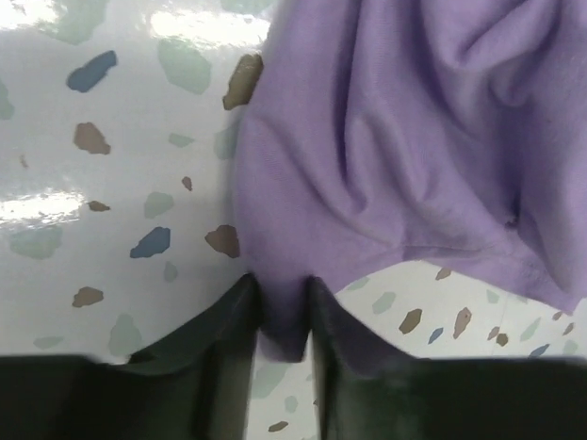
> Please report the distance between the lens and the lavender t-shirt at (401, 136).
approximately 12.8 cm
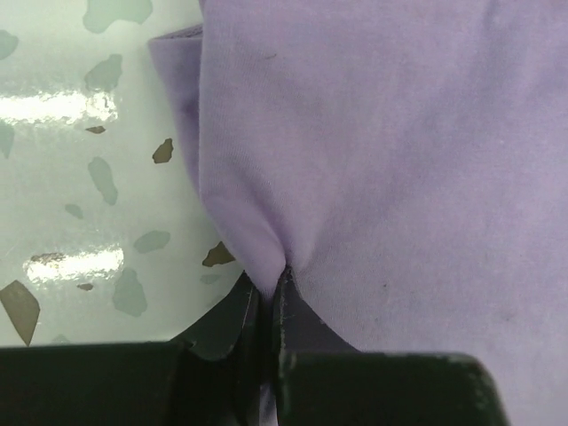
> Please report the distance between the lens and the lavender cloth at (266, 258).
approximately 13.3 cm
